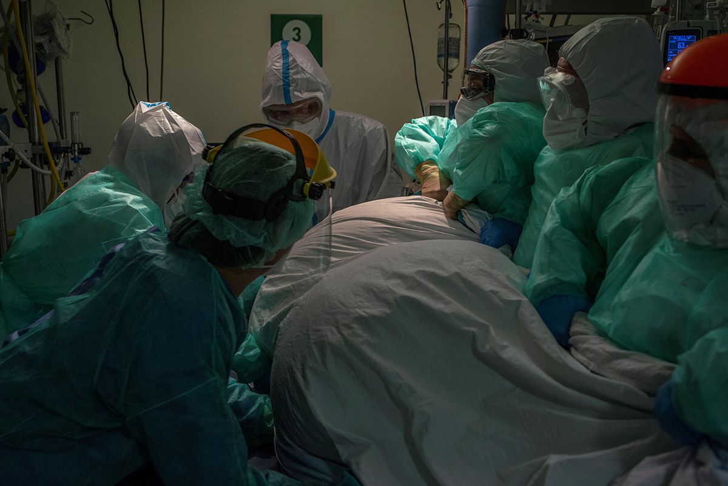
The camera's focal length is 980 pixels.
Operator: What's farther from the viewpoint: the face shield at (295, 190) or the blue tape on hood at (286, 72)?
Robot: the blue tape on hood
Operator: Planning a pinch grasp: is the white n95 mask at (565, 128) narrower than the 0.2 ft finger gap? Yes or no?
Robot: no
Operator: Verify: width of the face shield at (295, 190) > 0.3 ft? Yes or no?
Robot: yes
